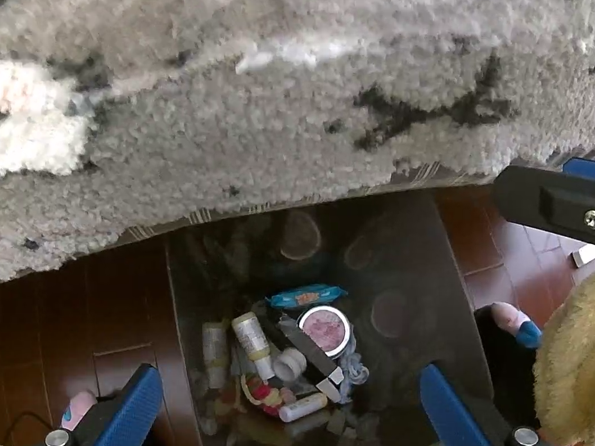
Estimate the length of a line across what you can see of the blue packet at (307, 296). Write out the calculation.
True size ≈ 8.8 cm
Edges: (270, 305), (342, 289)
Apparent size = √((342 − 270)² + (305 − 289)²) = 74 px
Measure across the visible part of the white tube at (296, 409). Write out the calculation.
True size ≈ 5.6 cm
Edges: (279, 417), (324, 397)
Apparent size = √((324 − 279)² + (417 − 397)²) = 49 px
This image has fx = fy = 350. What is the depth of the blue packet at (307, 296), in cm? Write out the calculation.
Distance from the camera = focal length × true size ÷ apparent size = 350 × 8.8 ÷ 74 = 41.6 cm
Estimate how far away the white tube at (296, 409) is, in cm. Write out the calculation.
Distance from the camera = focal length × true size ÷ apparent size = 350 × 5.6 ÷ 49 = 40.0 cm
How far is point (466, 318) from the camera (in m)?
0.22
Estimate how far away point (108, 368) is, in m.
0.40
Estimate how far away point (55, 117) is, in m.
0.09
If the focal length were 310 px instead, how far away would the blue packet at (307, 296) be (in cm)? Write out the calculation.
Distance from the camera = focal length × true size ÷ apparent size = 310 × 8.8 ÷ 74 = 36.9 cm
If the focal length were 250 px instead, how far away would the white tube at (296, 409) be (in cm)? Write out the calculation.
Distance from the camera = focal length × true size ÷ apparent size = 250 × 5.6 ÷ 49 = 28.6 cm
